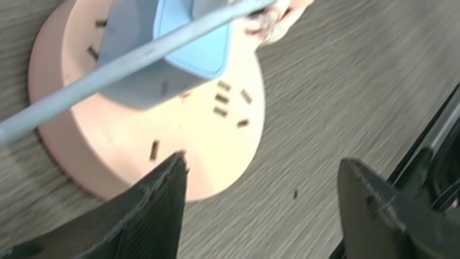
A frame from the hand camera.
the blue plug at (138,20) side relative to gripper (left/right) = left
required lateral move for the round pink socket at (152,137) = left
